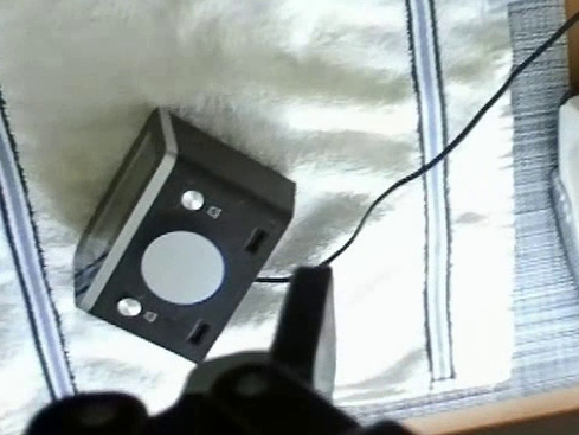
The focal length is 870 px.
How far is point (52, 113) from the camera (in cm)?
45.2
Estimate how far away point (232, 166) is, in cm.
43.3
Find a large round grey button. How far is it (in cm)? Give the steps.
Position in the image: (179, 264)
Opposite edges: (141, 267), (224, 267)
Size in pixels = 224 - 141 = 83 px
Real size ≈ 3.9 cm
Distance from the camera = focal length × real size / size in pixels = 870 × 3.9 / 83 = 40.9 cm
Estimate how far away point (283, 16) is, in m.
0.451
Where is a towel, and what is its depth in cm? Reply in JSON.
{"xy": [268, 6], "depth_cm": 44.8}
